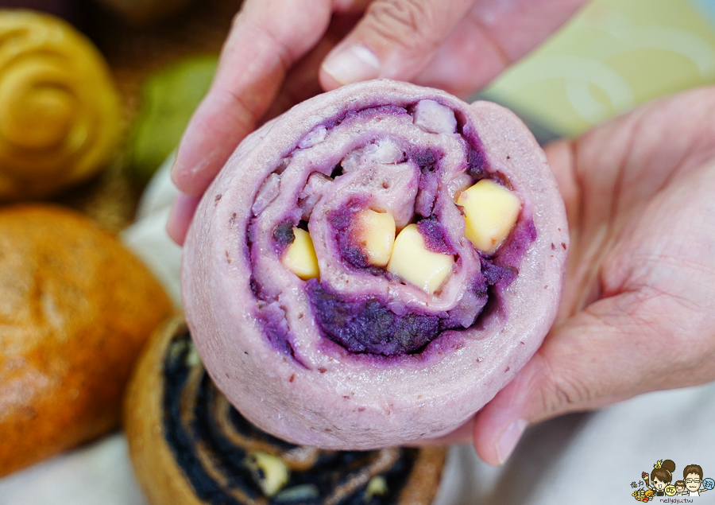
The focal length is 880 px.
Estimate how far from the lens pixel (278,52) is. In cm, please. ~28.4 centimetres
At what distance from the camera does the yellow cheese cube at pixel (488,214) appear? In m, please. ~0.215 metres
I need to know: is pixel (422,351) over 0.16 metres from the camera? yes
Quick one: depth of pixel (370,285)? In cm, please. ~20.3 centimetres
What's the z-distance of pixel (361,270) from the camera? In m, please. ~0.205 metres
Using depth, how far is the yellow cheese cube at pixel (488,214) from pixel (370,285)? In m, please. ~0.036 metres
